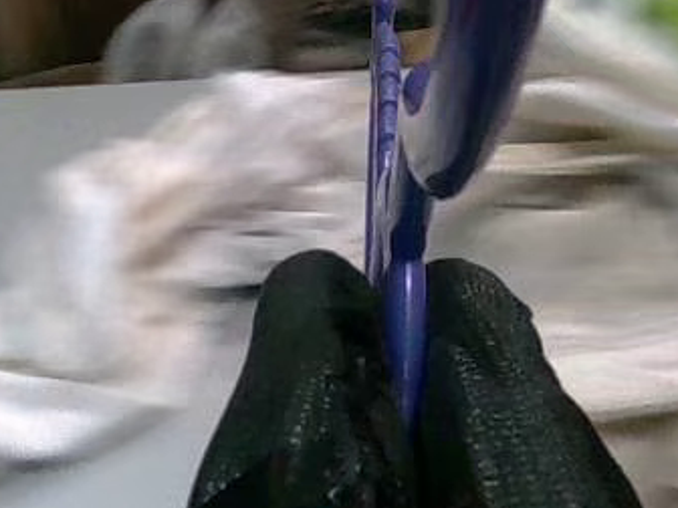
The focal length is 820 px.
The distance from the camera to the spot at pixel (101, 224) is 14.2 inches.
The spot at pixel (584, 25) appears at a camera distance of 14.4 inches.
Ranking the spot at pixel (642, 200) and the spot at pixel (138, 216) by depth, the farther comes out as the spot at pixel (138, 216).
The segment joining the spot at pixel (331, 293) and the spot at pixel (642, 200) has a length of 9.7 inches.
